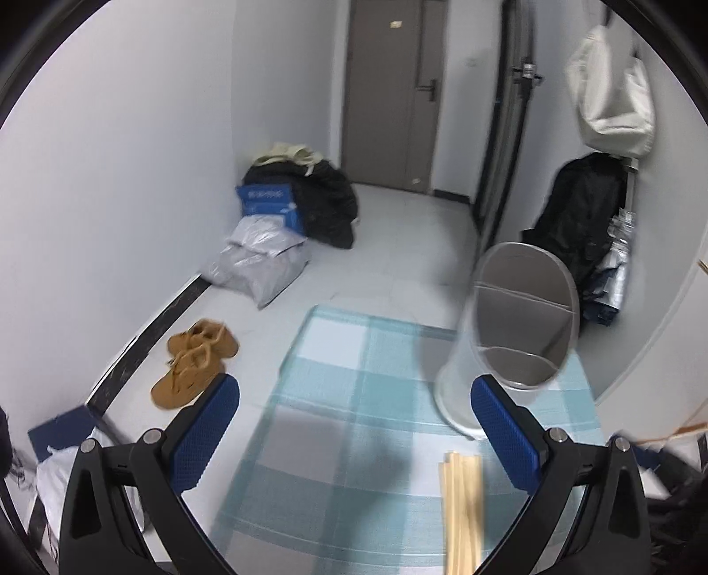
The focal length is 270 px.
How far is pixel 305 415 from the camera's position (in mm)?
264

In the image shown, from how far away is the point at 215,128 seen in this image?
0.846 meters

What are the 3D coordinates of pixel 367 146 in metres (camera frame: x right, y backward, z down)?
(0.120, -2.175, -1.395)

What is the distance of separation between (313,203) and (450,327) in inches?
31.18

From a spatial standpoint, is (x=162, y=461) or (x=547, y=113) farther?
(x=547, y=113)

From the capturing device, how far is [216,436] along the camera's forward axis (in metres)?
0.081

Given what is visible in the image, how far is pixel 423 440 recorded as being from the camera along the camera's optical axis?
25.0cm

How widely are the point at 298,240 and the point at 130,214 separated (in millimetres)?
739

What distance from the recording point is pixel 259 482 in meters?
0.200

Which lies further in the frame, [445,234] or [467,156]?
[467,156]

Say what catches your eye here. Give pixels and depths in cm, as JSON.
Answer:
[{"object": "blue-checked tablecloth", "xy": [354, 376], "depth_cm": 31.0}, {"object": "blue box", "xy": [270, 204], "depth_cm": 115.8}, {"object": "black backpack", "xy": [580, 212], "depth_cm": 34.0}, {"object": "white utensil holder", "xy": [518, 336], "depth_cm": 22.5}]

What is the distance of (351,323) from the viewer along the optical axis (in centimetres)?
37.9

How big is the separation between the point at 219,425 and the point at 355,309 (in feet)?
3.131

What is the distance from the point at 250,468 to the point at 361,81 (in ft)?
8.482

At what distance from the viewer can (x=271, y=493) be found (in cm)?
19.3

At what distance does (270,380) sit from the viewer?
76.8cm

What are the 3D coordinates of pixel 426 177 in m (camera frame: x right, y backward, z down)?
(0.653, -2.214, -1.114)

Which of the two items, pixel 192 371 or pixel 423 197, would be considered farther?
pixel 423 197
